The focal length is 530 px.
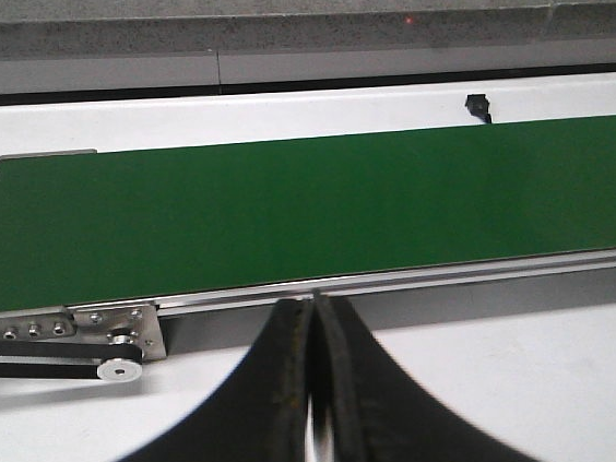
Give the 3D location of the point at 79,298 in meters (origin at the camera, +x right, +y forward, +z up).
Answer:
(-0.144, 0.340, -0.042)

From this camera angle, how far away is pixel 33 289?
1.129 ft

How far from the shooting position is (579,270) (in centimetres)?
39.0

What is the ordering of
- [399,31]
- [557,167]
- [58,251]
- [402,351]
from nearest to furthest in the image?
1. [58,251]
2. [402,351]
3. [557,167]
4. [399,31]

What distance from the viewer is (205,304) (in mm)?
354

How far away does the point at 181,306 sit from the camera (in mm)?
353

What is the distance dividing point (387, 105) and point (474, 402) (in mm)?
354

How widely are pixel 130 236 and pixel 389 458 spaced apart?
34.3 centimetres

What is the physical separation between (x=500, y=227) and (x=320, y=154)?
0.500 ft

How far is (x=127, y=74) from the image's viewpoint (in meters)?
0.587

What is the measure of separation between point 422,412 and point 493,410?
0.332 meters

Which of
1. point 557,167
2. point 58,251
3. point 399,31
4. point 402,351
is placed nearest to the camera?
point 58,251

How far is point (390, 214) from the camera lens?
39.7cm

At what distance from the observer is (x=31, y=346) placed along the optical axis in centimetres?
32.9

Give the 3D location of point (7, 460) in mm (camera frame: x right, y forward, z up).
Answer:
(-187, 341, -142)

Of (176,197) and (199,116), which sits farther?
(199,116)

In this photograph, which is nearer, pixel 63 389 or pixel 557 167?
pixel 63 389

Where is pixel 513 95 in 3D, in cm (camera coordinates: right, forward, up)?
(24.5, 63.4, 16.1)

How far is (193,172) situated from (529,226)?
0.844ft

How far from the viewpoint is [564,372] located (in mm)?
391

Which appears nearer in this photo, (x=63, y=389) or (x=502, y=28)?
(x=63, y=389)

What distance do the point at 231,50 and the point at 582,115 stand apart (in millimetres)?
404

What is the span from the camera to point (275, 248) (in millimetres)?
373
